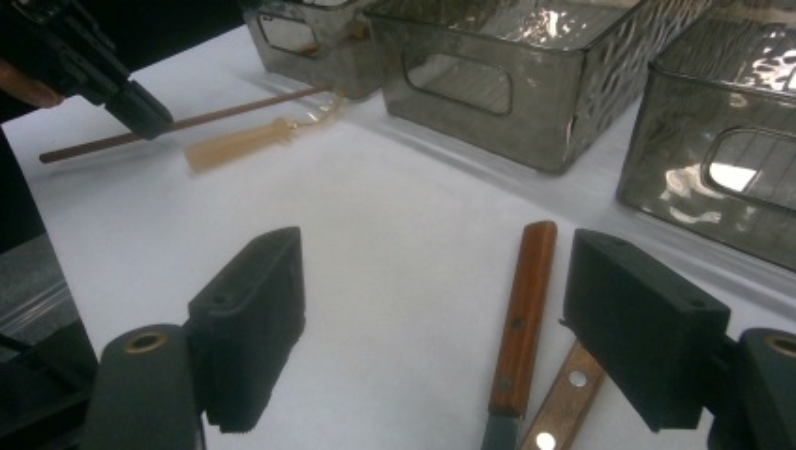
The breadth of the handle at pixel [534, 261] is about 1.3 centimeters.
